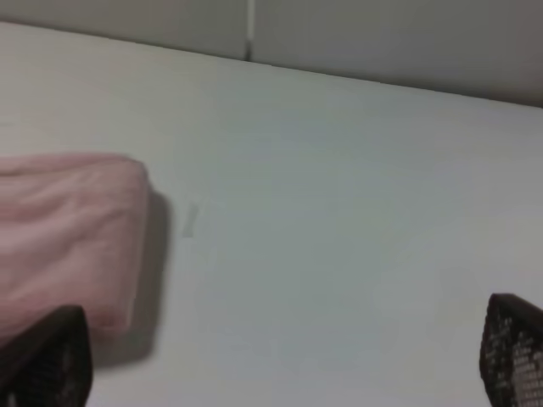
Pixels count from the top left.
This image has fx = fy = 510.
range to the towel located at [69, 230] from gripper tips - 29.2 cm
